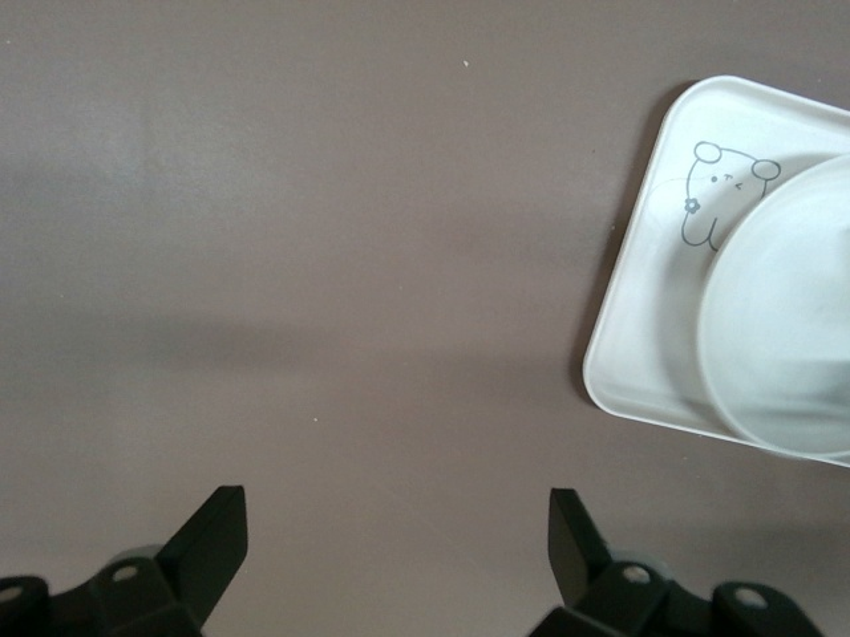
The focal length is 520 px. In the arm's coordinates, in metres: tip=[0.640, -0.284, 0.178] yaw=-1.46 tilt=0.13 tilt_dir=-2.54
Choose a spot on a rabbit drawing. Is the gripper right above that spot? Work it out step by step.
Rabbit drawing: pixel (711, 193)
Going straight down, the gripper lands at: (396, 363)
Error right in the image ≈ 0.206 m
Error up in the image ≈ 0.107 m
Image right, in the arm's axes = (cos(yaw), sin(yaw)) = (cos(-1.46), sin(-1.46)) = (0.111, -0.994)
Image up, in the arm's axes = (-sin(yaw), cos(yaw)) = (0.994, 0.111)
Move = error right × image right + error up × image up = 0.206 × (0.111, -0.994) + 0.107 × (0.994, 0.111) = (0.129, -0.193) m
Target = tip + move = (0.640, -0.284) + (0.129, -0.193) = (0.769, -0.477) m
Length of the move = √(0.129² + (-0.193)²) = 0.232 m
Lined up (within 0.02 m)? 0.232 ≥ 0.02, so no
